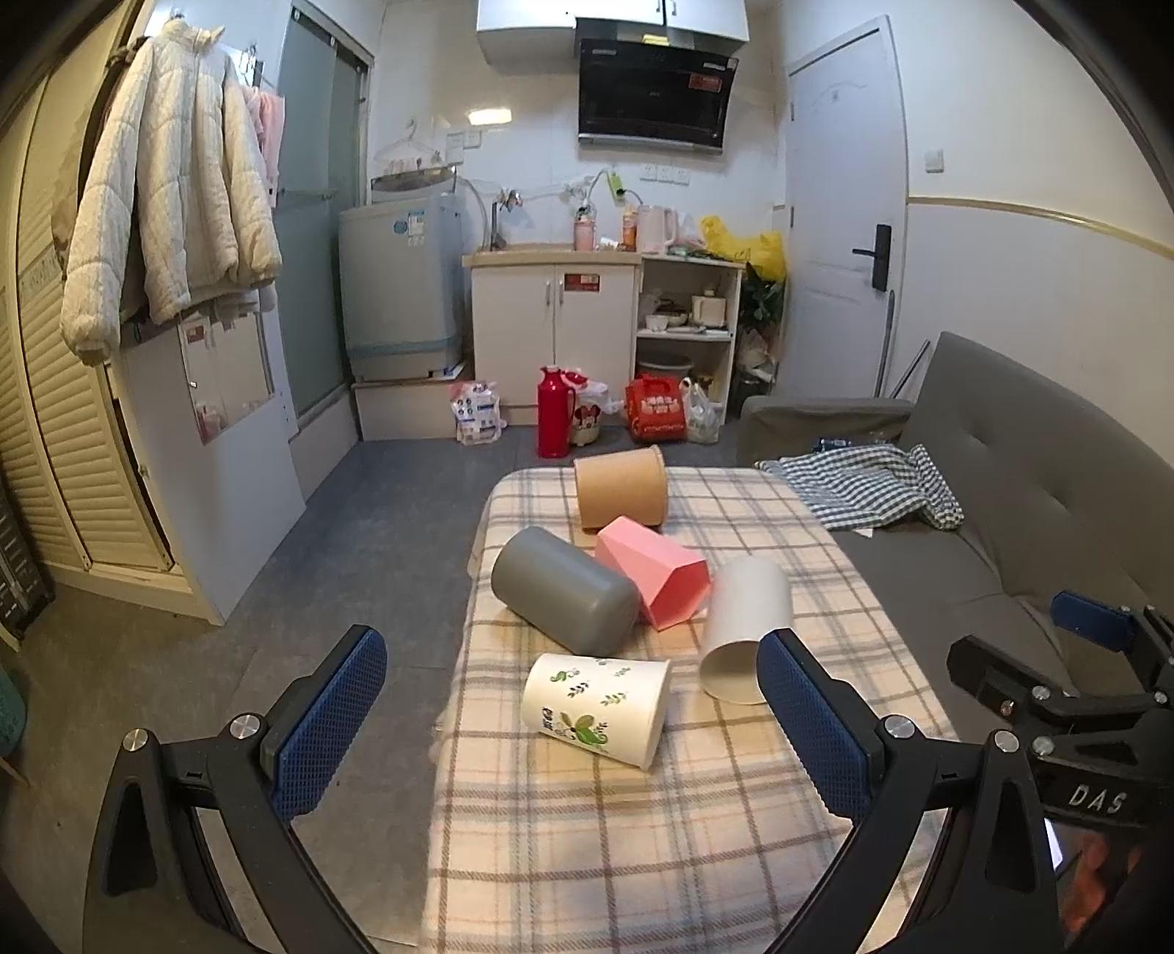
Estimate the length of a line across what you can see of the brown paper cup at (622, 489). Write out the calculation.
Real size ≈ 8.8 cm
Edges: (577, 495), (666, 485)
Apparent size = √((666 - 577)² + (495 - 485)²) = 90 px
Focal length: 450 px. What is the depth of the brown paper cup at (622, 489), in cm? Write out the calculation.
Distance from the camera = focal length × real size / apparent size = 450 × 8.8 / 90 = 44.0 cm
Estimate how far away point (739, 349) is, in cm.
209.5
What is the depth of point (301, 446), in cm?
146.3
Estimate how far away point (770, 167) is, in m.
1.710
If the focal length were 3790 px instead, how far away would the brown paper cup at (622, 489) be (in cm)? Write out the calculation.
Distance from the camera = focal length × real size / apparent size = 3790 × 8.8 / 90 = 370.6 cm
